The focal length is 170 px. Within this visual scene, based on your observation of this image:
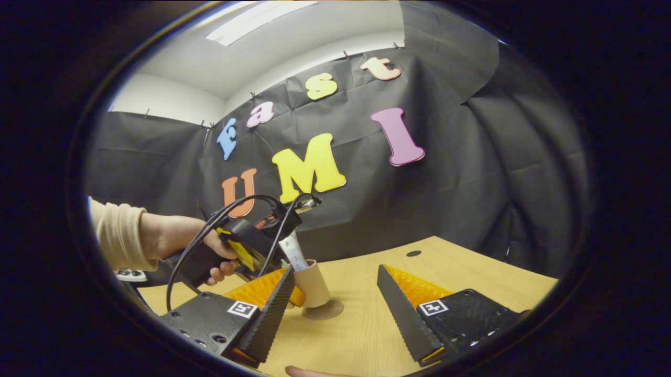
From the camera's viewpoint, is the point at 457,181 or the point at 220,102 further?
the point at 220,102

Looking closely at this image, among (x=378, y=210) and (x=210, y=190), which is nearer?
(x=378, y=210)

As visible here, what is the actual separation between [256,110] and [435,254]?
1483 millimetres

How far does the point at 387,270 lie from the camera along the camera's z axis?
12.2 centimetres

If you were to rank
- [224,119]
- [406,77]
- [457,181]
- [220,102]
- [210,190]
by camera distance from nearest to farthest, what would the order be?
[457,181]
[406,77]
[210,190]
[224,119]
[220,102]

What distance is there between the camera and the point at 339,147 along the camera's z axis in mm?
757

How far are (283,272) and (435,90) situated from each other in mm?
961

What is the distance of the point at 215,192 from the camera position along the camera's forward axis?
102.0cm

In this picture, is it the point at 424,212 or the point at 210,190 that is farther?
the point at 210,190

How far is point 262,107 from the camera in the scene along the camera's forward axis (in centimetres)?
103.2

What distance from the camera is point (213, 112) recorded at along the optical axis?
185.4 centimetres

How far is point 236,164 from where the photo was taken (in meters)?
1.00

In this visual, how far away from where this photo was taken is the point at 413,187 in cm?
60.9

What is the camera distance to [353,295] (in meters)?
0.34

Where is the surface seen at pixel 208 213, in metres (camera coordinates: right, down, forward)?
(-0.977, 0.177, 0.992)

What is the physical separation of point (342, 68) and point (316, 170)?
34.42 inches

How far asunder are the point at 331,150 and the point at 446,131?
54.2cm

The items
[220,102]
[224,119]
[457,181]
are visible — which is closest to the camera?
[457,181]

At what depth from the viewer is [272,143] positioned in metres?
0.92

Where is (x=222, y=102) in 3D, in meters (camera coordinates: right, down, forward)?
(-2.072, -1.848, 2.048)

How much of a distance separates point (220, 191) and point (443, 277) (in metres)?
1.34

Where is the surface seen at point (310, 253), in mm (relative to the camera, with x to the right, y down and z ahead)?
(-129, 329, 745)

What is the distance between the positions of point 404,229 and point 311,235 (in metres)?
0.41
